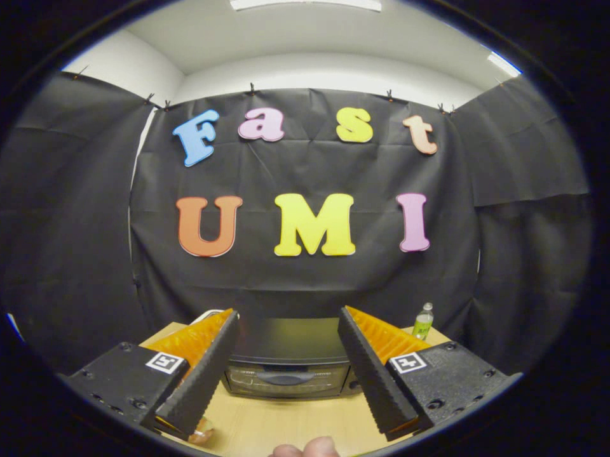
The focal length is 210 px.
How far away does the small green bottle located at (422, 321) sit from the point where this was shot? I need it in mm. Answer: 489 millimetres.
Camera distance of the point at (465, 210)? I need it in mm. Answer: 846 millimetres.
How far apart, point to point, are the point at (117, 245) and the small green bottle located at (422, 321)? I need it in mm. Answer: 1296 millimetres.
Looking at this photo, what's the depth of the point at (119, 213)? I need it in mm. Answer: 682 millimetres.
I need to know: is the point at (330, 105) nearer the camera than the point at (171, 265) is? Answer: No.
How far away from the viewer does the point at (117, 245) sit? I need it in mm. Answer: 657 millimetres.
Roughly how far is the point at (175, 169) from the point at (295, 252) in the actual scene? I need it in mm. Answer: 759 millimetres.
